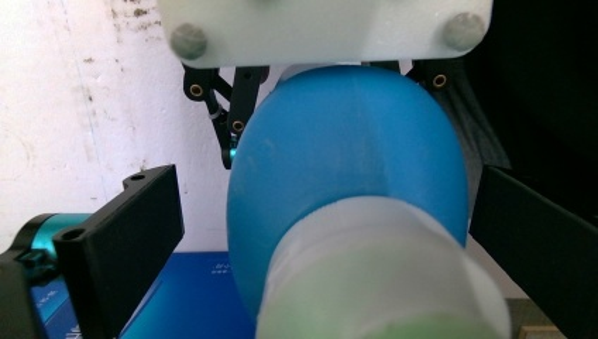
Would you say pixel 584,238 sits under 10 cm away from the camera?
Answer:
yes
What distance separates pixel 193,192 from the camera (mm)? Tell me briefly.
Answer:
Looking through the camera, pixel 193,192 is about 289 mm away.
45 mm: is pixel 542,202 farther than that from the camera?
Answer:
yes
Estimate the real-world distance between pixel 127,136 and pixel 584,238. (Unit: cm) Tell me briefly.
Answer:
In the real scene, pixel 127,136 and pixel 584,238 are separated by 30.2 cm, point to point.
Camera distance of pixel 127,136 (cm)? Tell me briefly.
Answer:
The depth of pixel 127,136 is 27.4 cm.
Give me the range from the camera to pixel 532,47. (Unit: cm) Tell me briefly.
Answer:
Pixel 532,47 lies at roughly 27.6 cm from the camera.
